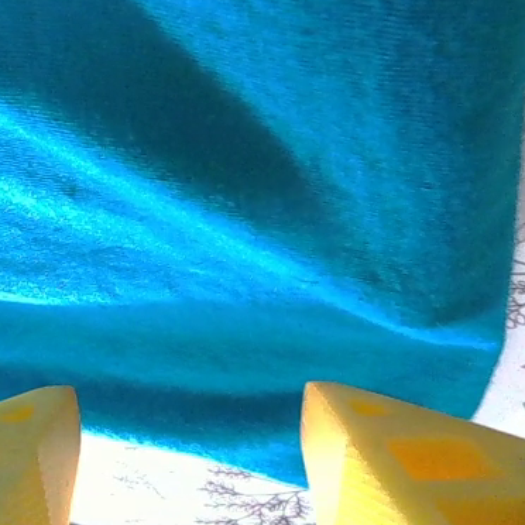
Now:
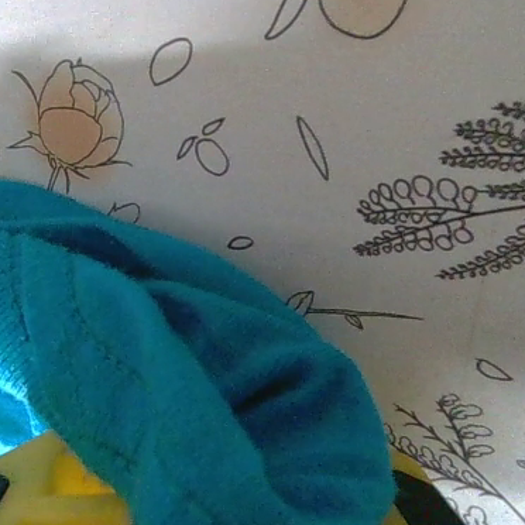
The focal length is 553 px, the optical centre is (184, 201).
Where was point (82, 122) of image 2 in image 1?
out of view
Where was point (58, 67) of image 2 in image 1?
out of view
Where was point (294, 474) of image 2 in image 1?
on the gripper
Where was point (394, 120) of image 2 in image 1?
out of view
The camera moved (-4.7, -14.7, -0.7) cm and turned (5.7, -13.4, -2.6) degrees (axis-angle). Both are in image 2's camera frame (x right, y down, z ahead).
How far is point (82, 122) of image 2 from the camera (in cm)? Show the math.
Match in image 1: out of view, so can't triangulate
Depth ≈ 8.5 cm
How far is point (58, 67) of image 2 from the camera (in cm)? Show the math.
Match in image 1: out of view, so can't triangulate
Depth ≈ 8.2 cm
